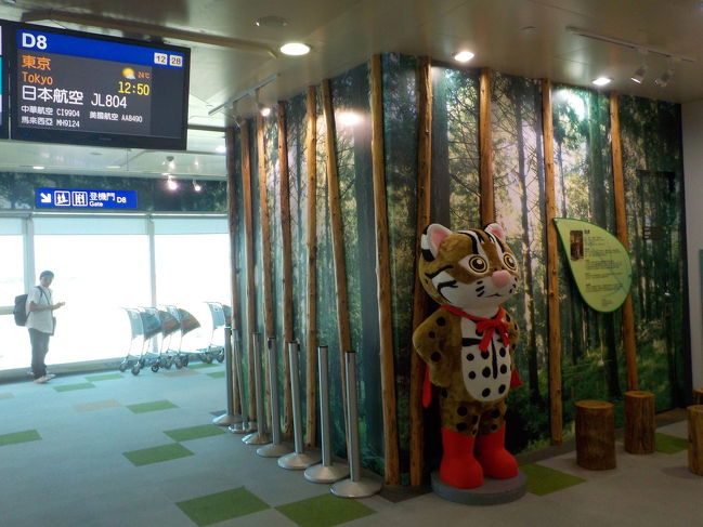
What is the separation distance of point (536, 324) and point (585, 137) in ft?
5.65

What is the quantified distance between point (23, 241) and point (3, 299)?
2.92ft

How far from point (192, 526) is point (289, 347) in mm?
1476

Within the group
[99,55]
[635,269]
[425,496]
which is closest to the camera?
[99,55]

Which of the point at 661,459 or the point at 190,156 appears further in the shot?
the point at 190,156

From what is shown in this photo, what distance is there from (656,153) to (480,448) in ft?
11.6

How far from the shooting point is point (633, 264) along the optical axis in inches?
232

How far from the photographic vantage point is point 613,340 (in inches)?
223

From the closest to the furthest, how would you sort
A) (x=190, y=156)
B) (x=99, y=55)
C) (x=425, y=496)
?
(x=99, y=55), (x=425, y=496), (x=190, y=156)

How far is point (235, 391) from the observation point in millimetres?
6530

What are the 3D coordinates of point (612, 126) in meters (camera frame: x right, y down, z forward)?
(2.32, -1.22, 5.72)

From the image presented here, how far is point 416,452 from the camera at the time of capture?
443 cm

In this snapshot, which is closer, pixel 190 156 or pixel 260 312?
pixel 260 312

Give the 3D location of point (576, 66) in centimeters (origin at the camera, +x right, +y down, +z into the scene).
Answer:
(172, -150, 492)

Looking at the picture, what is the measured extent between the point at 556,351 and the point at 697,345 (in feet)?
7.05

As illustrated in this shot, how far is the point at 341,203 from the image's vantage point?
16.1 feet

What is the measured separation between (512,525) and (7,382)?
7.74 m

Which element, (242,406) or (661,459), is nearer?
(661,459)

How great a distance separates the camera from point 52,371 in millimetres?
9559

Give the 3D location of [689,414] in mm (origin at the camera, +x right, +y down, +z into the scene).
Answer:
(2415, 1084, 4608)

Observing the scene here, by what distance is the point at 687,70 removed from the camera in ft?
16.9

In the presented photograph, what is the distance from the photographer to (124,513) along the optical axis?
13.9ft

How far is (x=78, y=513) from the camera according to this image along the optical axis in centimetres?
426
